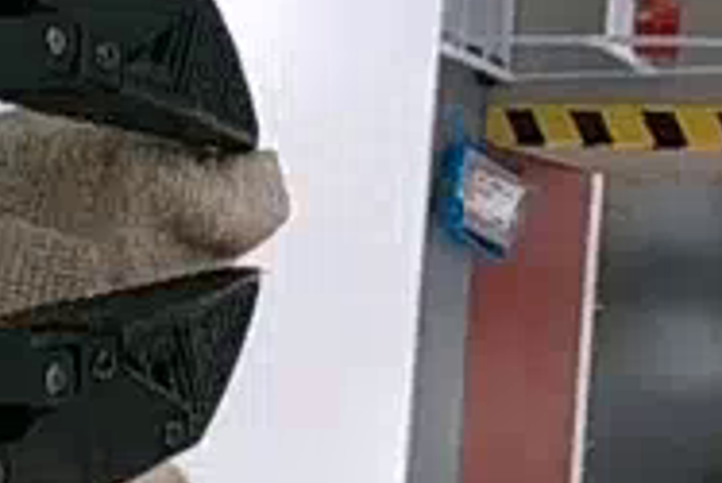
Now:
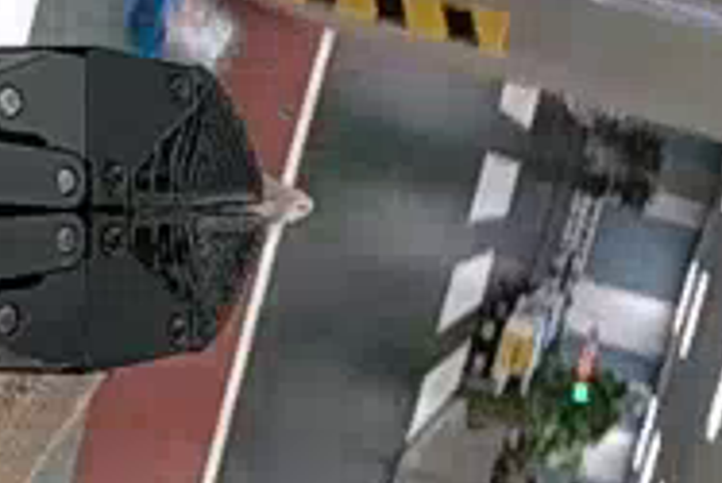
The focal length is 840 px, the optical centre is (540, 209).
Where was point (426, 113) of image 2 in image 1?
[699, 232]
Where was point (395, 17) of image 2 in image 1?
[673, 140]
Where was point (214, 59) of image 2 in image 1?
[506, 222]
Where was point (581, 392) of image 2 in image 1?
out of view
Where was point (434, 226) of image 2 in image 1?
out of view
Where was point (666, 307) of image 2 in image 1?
out of view
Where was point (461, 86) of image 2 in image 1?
out of view
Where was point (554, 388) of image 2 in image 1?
out of view
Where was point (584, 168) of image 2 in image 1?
out of view
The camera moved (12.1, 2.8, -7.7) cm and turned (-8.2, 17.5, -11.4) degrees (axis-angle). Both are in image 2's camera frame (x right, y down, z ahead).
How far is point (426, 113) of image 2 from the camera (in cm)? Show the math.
Match in image 1: (699, 232)
Lens distortion: small
Corrected for the turn = (699, 232) rotated by (8.2, -17.5, 11.4) degrees = (446, 117)
Disparity in x = 446 - 426 = 20 px
Pixels from centre = 446 - 540 = -94 px
Depth = (focal length * move right - pixels from centre * move ahead) / disparity = (840 * 12.1 - (-94) * (-7.7)) / 20 = (10164 - 723.8) / 20 = 9440.2 / 20 = 472.0 cm
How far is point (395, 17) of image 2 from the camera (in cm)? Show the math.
Match in image 1: (673, 140)
Lens distortion: small
Corrected for the turn = (673, 140) rotated by (8.2, -17.5, 11.4) degrees = (439, 20)
Disparity in x = 439 - 395 = 44 px
Pixels from centre = 439 - 540 = -101 px
Depth = (focal length * move right - pixels from centre * move ahead) / disparity = (840 * 12.1 - (-101) * (-7.7)) / 44 = (10164 - 777.7) / 44 = 9386.3 / 44 = 213.3 cm
